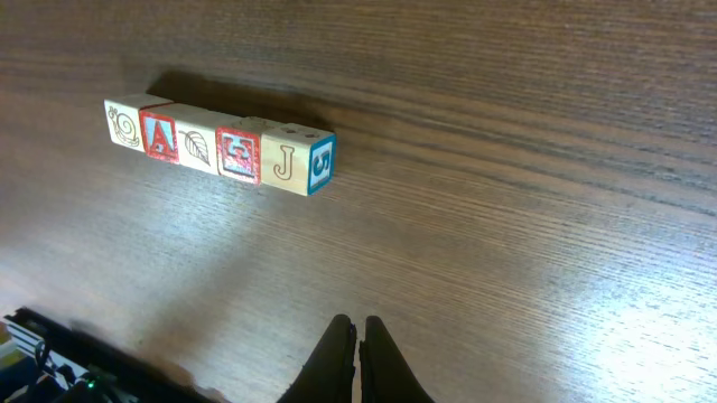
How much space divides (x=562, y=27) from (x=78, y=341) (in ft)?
1.959

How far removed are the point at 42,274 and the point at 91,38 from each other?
33.4cm

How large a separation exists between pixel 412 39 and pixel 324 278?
0.163 m

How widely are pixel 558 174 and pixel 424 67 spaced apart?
82 millimetres

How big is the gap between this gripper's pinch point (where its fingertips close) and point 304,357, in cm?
23.0

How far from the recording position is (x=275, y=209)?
25.1 centimetres

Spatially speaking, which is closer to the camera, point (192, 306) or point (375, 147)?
point (375, 147)

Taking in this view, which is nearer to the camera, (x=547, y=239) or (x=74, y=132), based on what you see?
(x=547, y=239)

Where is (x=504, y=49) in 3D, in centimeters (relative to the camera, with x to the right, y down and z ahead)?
(6.7, -6.7, 16.1)

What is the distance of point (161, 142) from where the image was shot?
22.6 cm

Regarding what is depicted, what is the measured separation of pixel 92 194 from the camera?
332 millimetres

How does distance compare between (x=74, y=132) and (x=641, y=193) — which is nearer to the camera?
(x=641, y=193)

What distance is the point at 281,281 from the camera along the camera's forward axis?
275mm

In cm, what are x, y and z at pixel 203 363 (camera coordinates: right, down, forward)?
(-15.5, 16.6, 36.7)

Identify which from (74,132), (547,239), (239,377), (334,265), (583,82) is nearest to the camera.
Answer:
(583,82)

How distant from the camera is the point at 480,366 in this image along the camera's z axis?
0.762ft

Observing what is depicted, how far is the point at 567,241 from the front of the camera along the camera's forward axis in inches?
7.13

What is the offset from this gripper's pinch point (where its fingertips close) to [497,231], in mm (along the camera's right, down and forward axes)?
(76, -18, 99)

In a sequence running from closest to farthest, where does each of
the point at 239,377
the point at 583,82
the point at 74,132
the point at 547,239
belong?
1. the point at 583,82
2. the point at 547,239
3. the point at 74,132
4. the point at 239,377

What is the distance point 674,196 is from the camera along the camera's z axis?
6.15 inches

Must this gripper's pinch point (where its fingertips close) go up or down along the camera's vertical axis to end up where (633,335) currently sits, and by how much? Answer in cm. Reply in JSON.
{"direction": "down", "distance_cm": 3.5}

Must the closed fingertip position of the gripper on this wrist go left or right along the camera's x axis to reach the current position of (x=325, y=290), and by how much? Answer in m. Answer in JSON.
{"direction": "left", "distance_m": 0.021}

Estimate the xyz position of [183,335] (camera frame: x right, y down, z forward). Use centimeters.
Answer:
(-17.3, 13.5, 36.2)

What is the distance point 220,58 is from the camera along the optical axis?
0.222 m

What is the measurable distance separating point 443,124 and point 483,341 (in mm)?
137

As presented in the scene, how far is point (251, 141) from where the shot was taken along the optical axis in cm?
19.7

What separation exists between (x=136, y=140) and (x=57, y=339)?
398mm
